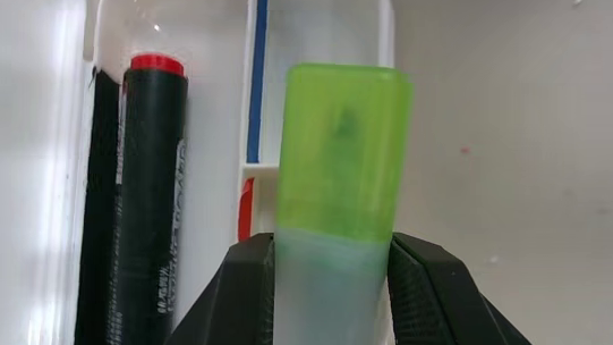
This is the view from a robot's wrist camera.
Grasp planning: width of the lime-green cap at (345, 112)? 2.6 cm.
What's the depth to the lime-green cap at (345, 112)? 9.3 cm.
